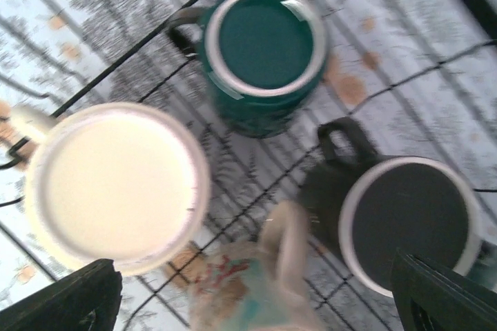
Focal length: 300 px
### If the aim is to nudge the blurred mint-and-pink mug at pixel (x=251, y=289) so it ends up further from the cream mug at pixel (x=116, y=183), should the gripper contact the blurred mint-and-pink mug at pixel (x=251, y=289) on its right or left side from the camera's perspective?
Left.

### Which way should I push the blurred mint-and-pink mug at pixel (x=251, y=289) to get it farther from the cream mug at pixel (x=116, y=183): right or left, from the camera's view?
Right.

### If you crop this photo a little at a time from the bottom edge, which of the cream mug at pixel (x=116, y=183) or the blurred mint-and-pink mug at pixel (x=251, y=289) gets cut off first?
The blurred mint-and-pink mug.

